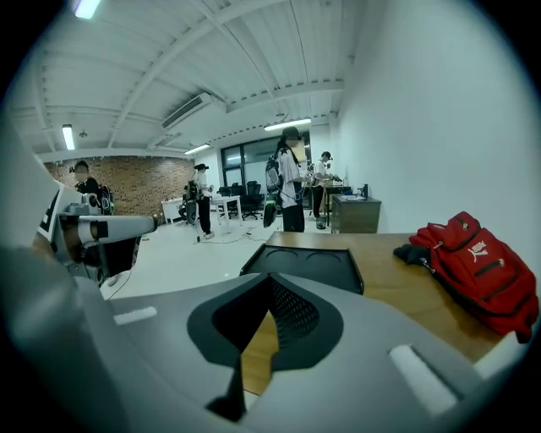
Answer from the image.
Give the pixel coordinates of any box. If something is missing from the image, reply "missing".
(309, 263)
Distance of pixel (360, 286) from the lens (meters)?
It's 0.18 m away.
